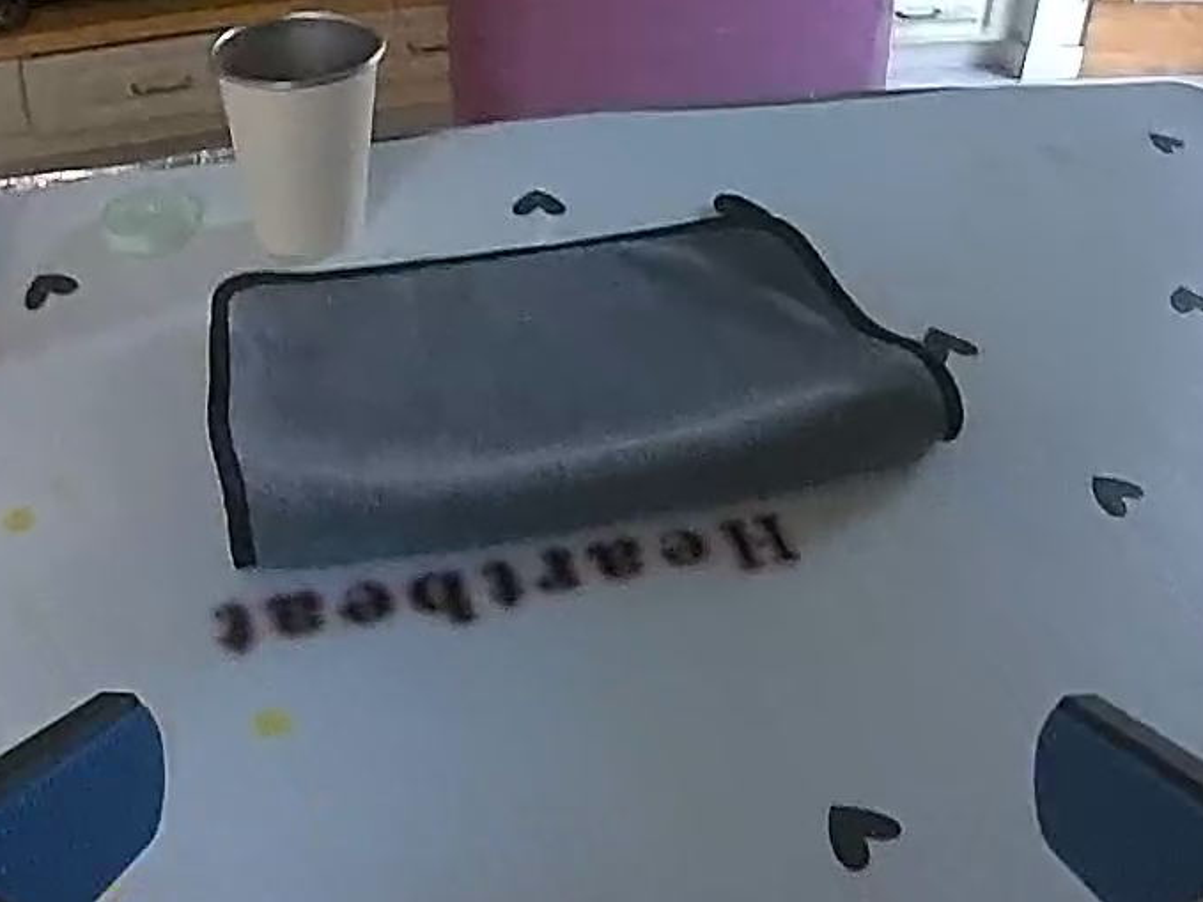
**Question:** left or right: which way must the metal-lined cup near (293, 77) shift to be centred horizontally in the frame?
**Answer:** right

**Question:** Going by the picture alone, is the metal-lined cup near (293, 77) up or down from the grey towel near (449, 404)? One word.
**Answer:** up

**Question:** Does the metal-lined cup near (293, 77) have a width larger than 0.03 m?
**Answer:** yes

